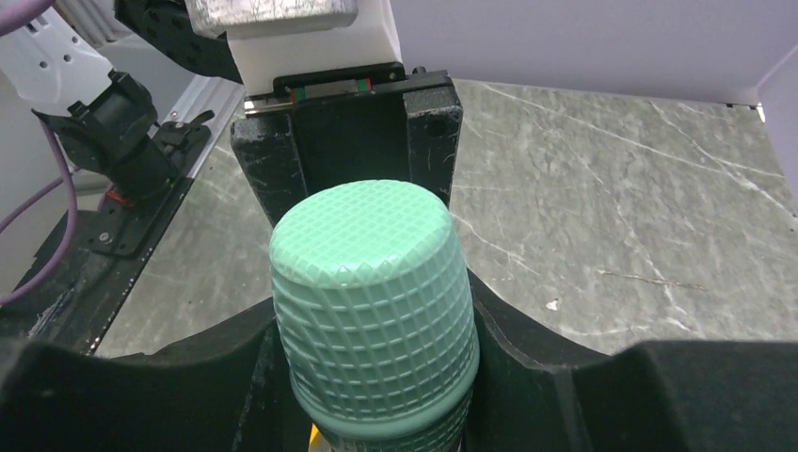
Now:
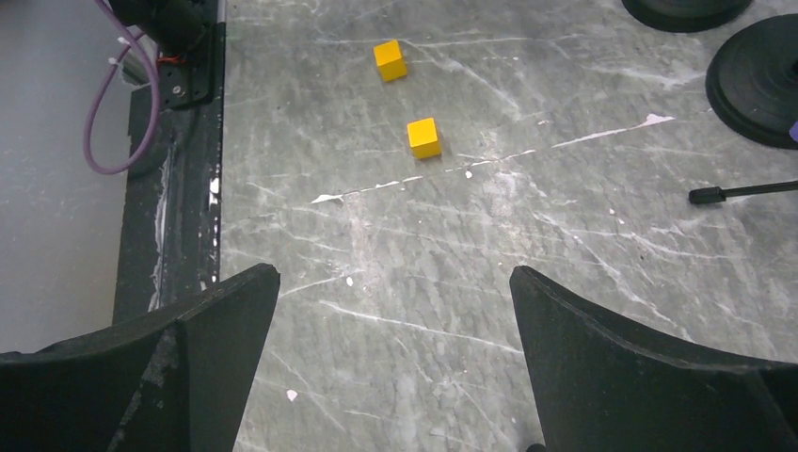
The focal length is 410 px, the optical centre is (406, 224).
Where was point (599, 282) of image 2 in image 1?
out of view
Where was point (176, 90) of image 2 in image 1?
[103, 237]
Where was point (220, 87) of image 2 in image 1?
[151, 248]
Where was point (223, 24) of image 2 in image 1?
[191, 180]
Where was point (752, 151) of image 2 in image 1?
out of view
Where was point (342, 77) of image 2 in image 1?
[264, 300]
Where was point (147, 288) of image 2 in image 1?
out of view
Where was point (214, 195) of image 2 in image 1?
hidden
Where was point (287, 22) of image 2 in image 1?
[246, 210]
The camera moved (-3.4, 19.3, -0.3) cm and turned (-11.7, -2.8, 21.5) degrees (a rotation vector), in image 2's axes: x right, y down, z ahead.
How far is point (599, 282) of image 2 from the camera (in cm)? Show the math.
In image 1: out of view, so can't triangulate
Estimated depth ≈ 31.4 cm
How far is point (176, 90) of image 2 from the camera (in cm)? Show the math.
In image 1: (103, 237)
Lens distortion: small
Without the rotation = (103, 237) rotated by (11.7, 2.8, -21.5) degrees = (145, 258)
Shift in y = 258 - 90 = 168 px
Pixels from centre = 258 - 224 = 34 px
Depth = (focal length * move down - pixels from centre * move ahead) / shift = (410 * 19.3 - 34 * (-0.3)) / 168 = (7913 - (-10.2)) / 168 = 7923.2 / 168 = 47.2 cm
